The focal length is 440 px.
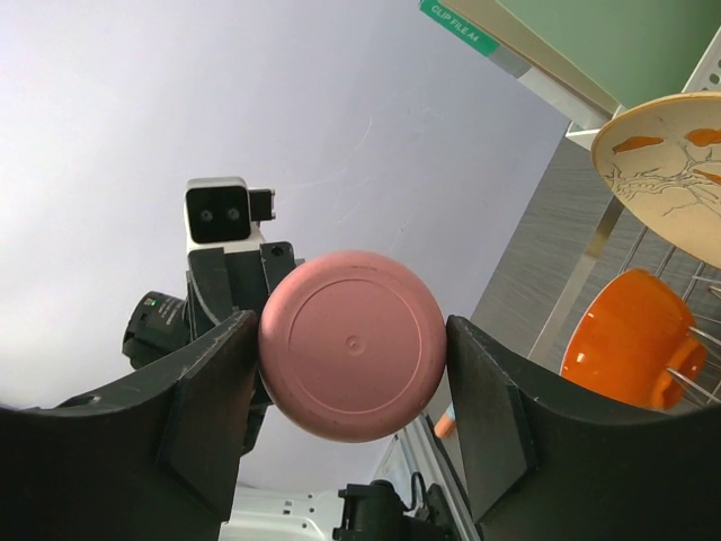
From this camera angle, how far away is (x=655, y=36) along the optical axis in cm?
38.3

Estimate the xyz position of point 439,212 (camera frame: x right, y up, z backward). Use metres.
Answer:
(0.132, 0.097, -0.749)

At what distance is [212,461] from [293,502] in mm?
488

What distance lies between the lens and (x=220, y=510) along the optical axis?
10.0 cm

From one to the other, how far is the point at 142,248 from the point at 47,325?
0.215 meters

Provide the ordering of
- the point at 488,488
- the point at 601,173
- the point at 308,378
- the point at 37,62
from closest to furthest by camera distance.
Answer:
the point at 488,488 → the point at 308,378 → the point at 601,173 → the point at 37,62

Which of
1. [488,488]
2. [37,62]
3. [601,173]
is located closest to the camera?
[488,488]

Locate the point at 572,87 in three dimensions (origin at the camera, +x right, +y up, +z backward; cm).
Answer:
(20.6, 17.8, -42.7)

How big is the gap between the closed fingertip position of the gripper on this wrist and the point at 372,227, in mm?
605

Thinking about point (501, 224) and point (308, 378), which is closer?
point (308, 378)

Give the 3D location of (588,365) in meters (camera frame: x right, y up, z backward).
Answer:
(0.153, -0.065, -0.296)

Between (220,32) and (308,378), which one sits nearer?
(308,378)

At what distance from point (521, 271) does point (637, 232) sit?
0.696 feet

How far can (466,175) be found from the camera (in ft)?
2.425

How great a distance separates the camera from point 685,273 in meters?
0.393

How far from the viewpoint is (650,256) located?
438mm

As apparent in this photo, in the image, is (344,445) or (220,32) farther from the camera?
(344,445)

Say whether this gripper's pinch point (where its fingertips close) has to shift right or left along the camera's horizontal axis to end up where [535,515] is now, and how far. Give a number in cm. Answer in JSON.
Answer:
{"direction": "right", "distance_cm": 3.2}

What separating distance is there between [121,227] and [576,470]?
79.2 cm

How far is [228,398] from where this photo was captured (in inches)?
4.15

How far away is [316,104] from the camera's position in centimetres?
70.2

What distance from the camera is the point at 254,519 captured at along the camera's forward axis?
50.1cm

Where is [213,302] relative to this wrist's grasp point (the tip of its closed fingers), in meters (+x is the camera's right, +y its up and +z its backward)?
(-0.081, 0.000, -0.098)

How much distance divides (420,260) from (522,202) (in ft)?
0.655

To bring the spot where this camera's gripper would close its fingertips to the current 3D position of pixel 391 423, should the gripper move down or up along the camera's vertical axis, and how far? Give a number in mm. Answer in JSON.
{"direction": "down", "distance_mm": 25}

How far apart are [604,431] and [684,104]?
21.5 centimetres

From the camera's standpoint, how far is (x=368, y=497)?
515 millimetres
